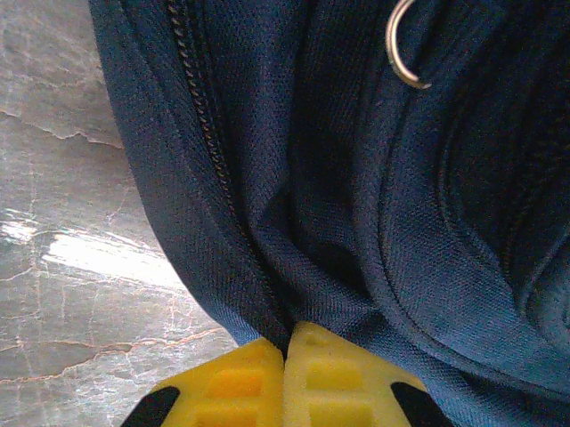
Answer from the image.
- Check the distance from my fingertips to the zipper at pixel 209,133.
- around 6.0 cm
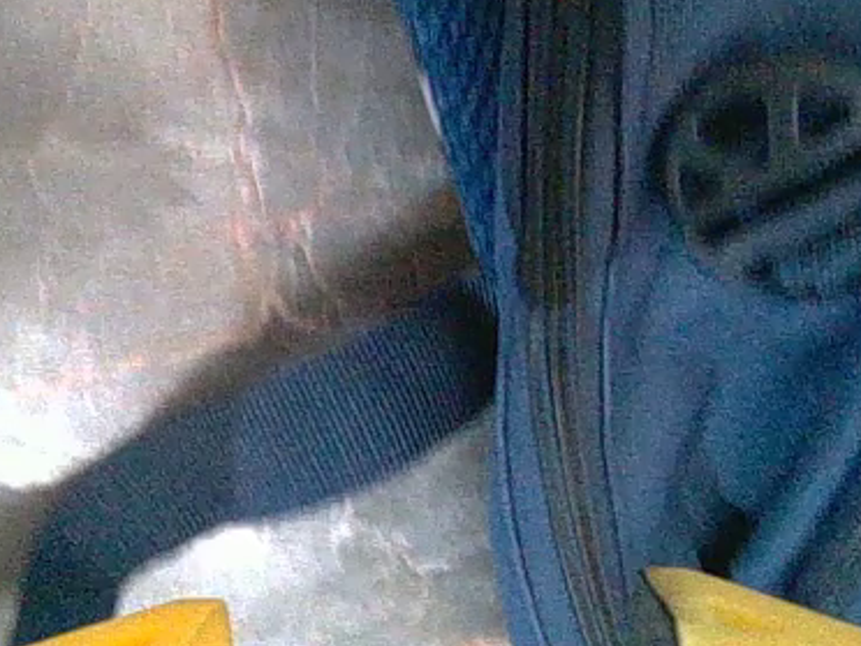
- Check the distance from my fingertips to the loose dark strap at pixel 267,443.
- around 6.8 cm
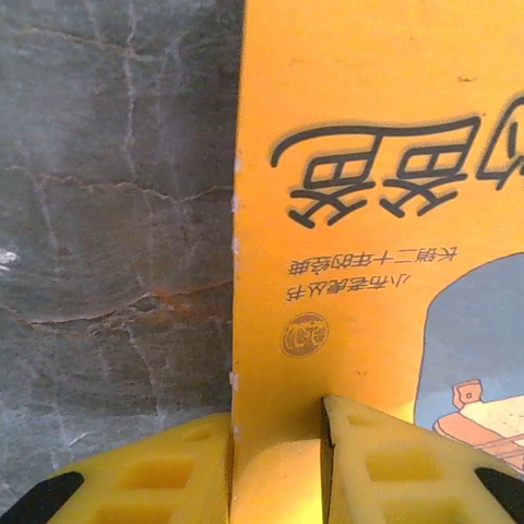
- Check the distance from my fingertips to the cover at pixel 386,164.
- around 5.9 cm
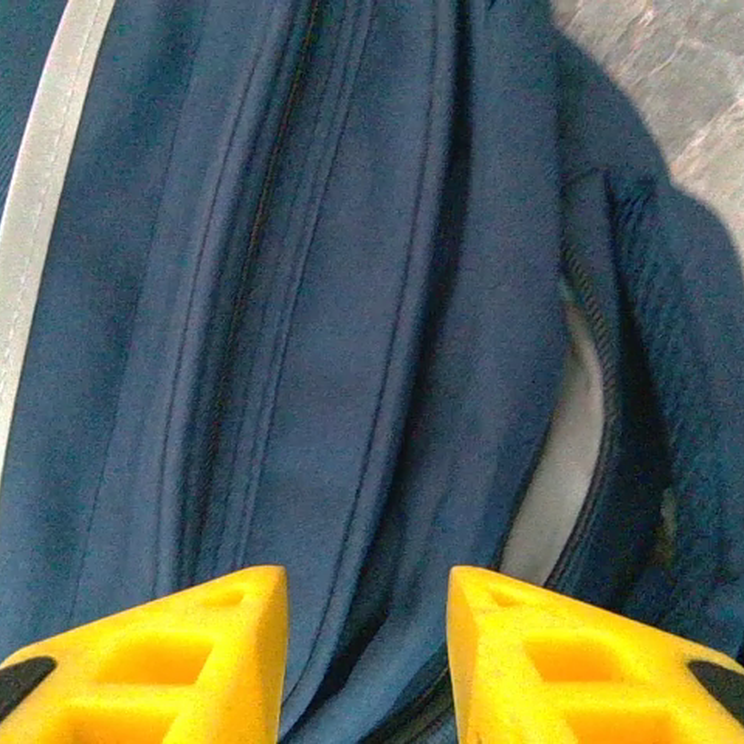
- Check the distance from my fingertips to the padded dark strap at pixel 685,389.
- around 7.1 cm
